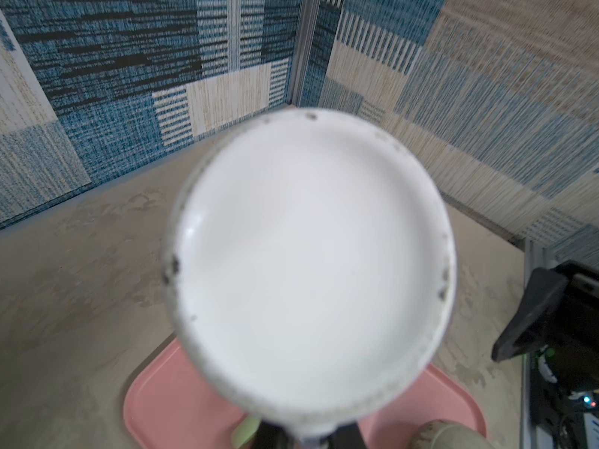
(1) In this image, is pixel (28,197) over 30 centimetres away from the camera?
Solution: yes
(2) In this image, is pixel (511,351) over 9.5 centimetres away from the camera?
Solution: yes
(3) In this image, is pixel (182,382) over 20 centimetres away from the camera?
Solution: yes
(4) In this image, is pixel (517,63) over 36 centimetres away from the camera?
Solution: yes
